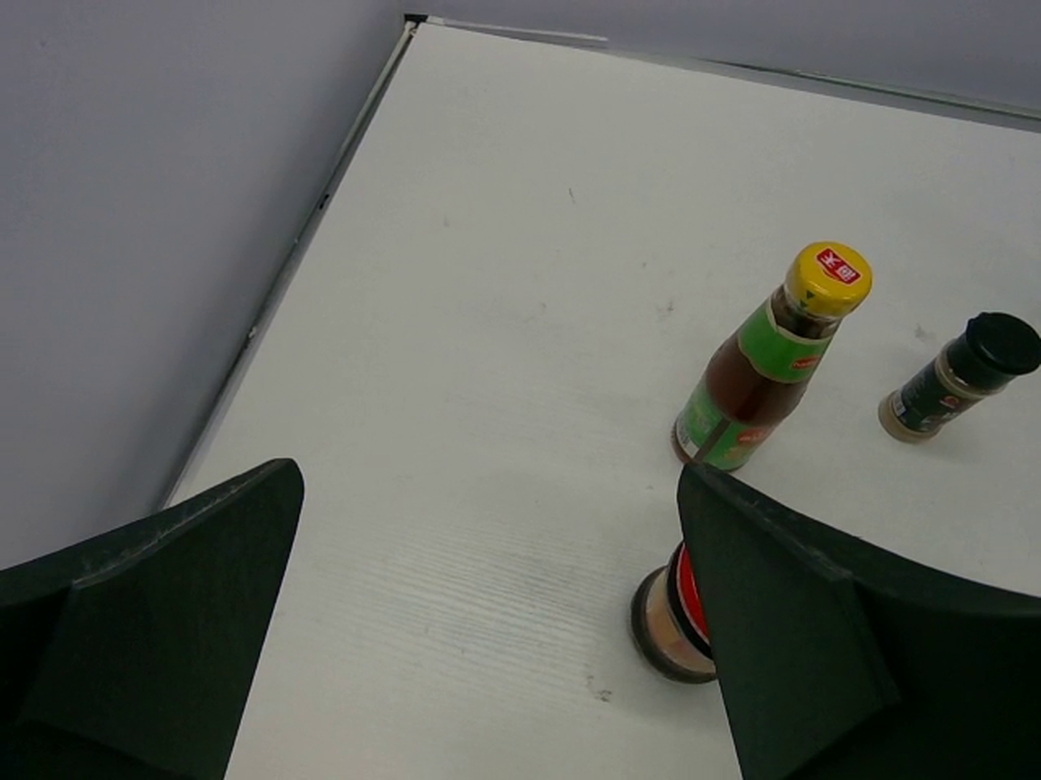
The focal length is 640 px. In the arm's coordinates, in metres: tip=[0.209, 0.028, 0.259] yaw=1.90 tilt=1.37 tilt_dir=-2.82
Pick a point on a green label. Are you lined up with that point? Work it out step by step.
Green label: pixel (783, 356)
Spot straight below the gripper: (498, 630)
Error right in the picture ≈ 0.130 m
Error up in the picture ≈ 0.099 m
Picture right, in the arm's axes = (cos(yaw), sin(yaw)) = (cos(1.90), sin(1.90)) = (-0.323, 0.946)
Picture up, in the arm's axes = (-sin(yaw), cos(yaw)) = (-0.946, -0.323)
Move = error right × picture right + error up × picture up = 0.130 × (-0.323, 0.946) + 0.099 × (-0.946, -0.323) = (-0.136, 0.091) m
Goal = tip + move = (0.209, 0.028) + (-0.136, 0.091) = (0.073, 0.119) m
Distance to move = √((-0.136)² + 0.091²) = 0.164 m
Lined up (within 0.02 m)? 0.164 ≥ 0.02, so no
